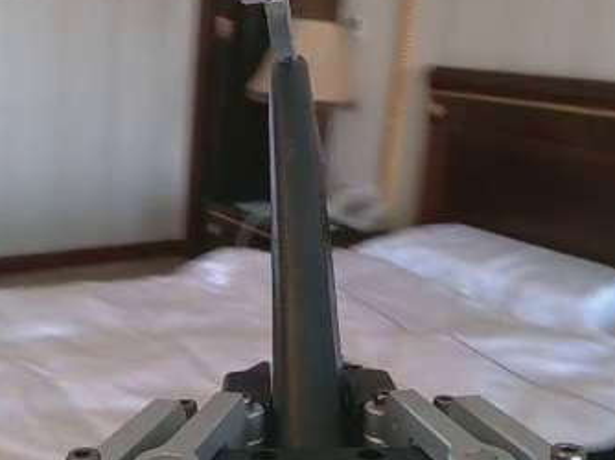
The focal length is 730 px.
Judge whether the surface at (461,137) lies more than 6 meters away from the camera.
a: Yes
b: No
b
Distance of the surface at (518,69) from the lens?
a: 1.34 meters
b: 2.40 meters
b
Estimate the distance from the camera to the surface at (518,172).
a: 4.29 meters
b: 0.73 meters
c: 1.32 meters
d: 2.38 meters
d
